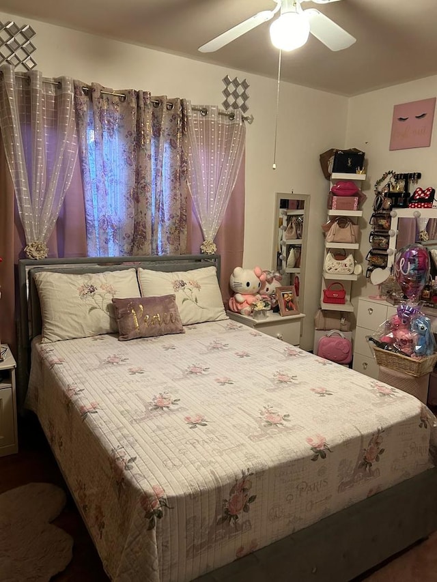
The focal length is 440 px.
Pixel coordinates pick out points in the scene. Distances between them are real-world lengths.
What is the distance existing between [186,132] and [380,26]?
140 cm

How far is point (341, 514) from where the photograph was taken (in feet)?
5.28

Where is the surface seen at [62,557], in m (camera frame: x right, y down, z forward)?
(-0.65, 1.11, 1.82)

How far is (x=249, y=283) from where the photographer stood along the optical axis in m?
3.50

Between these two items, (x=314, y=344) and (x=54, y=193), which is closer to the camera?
(x=54, y=193)

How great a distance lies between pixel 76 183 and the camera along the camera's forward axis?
2.83 metres

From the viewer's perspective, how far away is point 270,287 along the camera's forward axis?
362 centimetres

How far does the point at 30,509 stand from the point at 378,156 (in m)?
3.73

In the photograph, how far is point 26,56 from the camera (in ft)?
8.68

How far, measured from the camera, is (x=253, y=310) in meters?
3.43

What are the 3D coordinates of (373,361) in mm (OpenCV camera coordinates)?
(1282, 580, 3592)

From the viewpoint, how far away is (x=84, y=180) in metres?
2.85

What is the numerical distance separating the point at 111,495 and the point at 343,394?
3.46 feet

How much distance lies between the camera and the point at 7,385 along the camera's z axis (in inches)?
96.0

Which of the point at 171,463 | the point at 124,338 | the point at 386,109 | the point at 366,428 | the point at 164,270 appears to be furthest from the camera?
the point at 386,109

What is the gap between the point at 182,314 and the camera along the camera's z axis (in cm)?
302

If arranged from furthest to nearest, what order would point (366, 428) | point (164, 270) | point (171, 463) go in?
point (164, 270), point (366, 428), point (171, 463)

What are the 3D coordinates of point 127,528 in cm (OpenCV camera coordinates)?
(-27, 71, 130)

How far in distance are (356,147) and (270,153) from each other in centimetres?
93

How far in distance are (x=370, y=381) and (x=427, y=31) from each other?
6.83 ft

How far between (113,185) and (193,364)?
143 cm

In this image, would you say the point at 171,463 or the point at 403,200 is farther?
the point at 403,200

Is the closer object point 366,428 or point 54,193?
point 366,428
